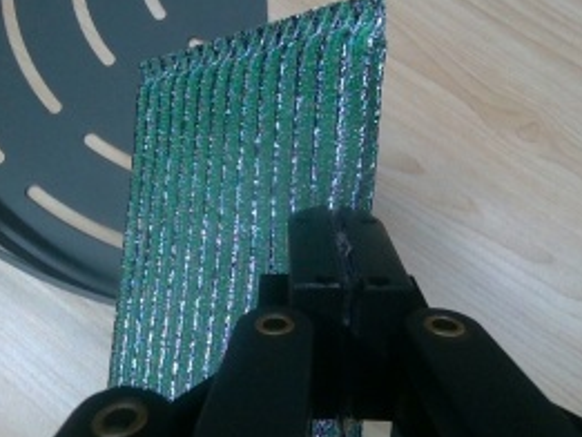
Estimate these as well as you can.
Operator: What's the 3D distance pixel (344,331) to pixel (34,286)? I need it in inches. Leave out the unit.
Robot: 8.3
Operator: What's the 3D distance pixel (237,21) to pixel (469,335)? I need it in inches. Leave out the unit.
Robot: 10.1
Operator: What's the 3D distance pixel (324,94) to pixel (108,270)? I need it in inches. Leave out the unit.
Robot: 6.6
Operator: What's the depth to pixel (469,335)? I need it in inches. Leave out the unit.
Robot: 2.8
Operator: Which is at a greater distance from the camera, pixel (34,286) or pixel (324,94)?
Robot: pixel (34,286)
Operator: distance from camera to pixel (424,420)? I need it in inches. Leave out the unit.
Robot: 2.7
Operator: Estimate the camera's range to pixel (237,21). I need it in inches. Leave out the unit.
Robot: 11.1
